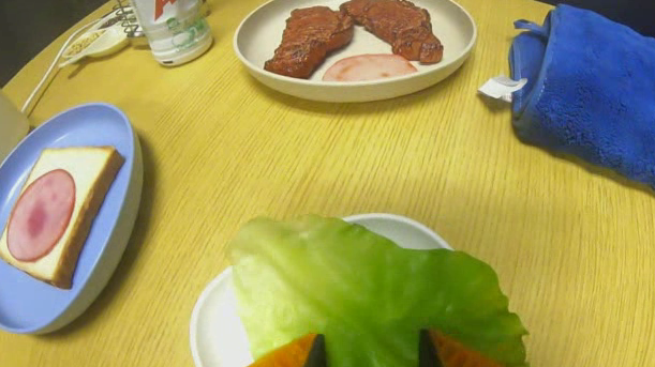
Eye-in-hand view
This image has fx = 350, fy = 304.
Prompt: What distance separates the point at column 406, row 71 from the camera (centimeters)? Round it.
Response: About 25cm from the camera.

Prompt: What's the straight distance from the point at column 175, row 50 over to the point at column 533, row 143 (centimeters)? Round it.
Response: ~34cm

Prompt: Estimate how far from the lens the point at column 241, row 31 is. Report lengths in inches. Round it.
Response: 11in from the camera.

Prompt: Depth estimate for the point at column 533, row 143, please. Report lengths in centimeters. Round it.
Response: Close to 21cm.

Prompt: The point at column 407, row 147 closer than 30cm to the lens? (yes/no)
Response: Yes.

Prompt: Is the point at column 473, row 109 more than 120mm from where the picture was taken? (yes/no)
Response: Yes.

